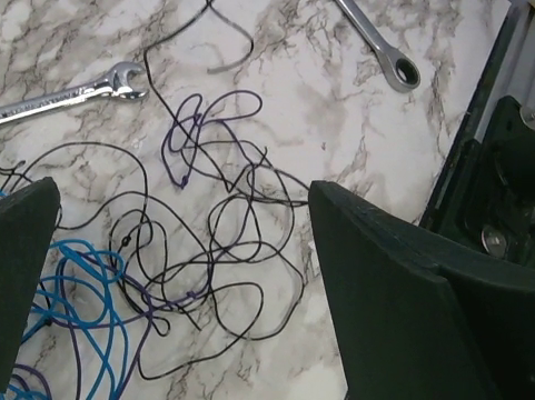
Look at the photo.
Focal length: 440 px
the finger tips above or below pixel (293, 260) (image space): Above.
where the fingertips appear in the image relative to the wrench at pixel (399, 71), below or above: Below.
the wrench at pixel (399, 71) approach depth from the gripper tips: 24.0 centimeters.
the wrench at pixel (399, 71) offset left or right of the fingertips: Right 19.7 centimeters.
